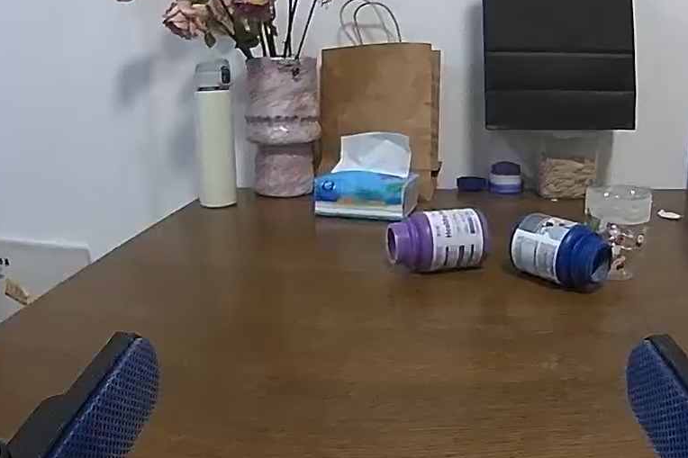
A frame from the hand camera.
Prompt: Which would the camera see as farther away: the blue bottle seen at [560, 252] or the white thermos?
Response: That would be the white thermos.

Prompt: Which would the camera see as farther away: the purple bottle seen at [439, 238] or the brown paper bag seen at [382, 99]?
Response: That would be the brown paper bag.

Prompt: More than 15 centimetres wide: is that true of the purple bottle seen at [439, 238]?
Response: No.

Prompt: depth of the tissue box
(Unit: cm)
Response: That's 78.1 centimetres.

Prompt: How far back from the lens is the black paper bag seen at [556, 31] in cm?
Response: That's 84.1 centimetres.

